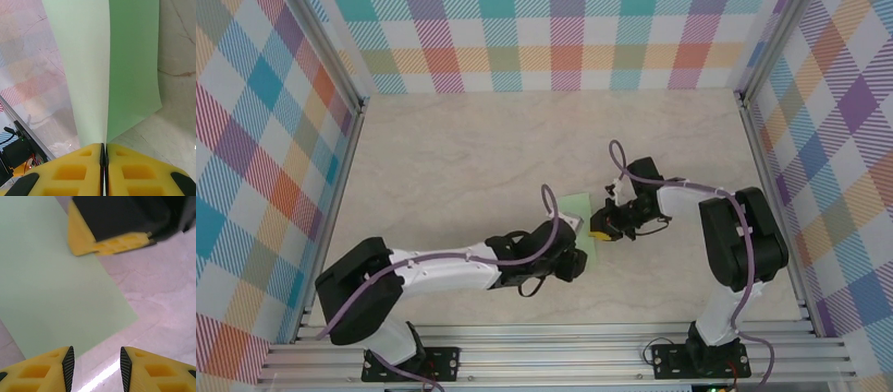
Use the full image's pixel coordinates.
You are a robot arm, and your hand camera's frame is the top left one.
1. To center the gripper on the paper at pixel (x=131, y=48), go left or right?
From what I can see, right.
